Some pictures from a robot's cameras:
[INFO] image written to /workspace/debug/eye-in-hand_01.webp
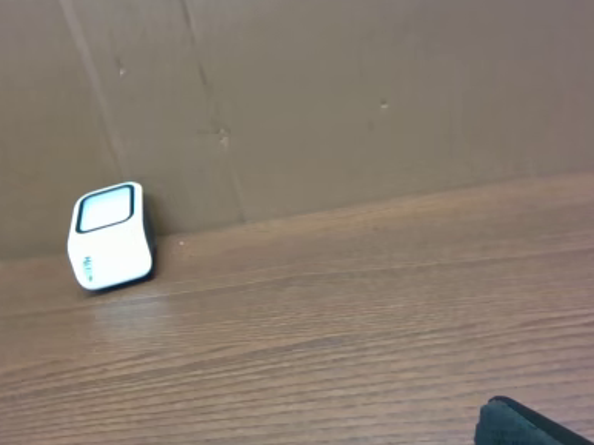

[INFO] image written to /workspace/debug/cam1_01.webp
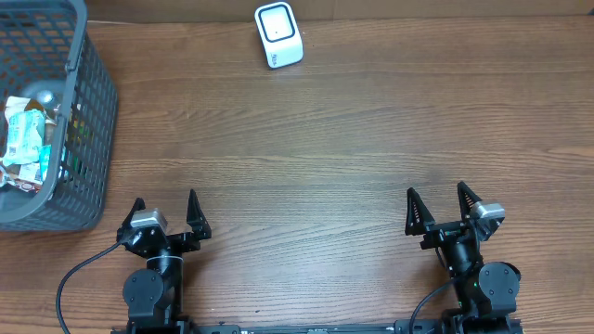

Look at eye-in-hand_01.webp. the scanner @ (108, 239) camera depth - 0.555 metres
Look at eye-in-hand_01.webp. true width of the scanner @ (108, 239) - 0.094 metres
